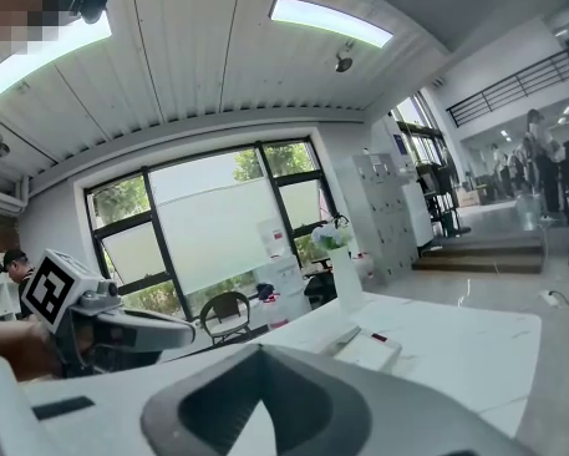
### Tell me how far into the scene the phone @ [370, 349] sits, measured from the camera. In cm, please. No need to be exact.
Approx. 32 centimeters.

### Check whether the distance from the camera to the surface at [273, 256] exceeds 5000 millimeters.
No.

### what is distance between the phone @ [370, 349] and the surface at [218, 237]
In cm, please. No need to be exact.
Approx. 241 centimeters.

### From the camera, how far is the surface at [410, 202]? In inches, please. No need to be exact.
Approx. 111 inches.

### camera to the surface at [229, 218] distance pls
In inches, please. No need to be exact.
Approx. 101 inches.

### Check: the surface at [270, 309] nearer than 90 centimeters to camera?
No.

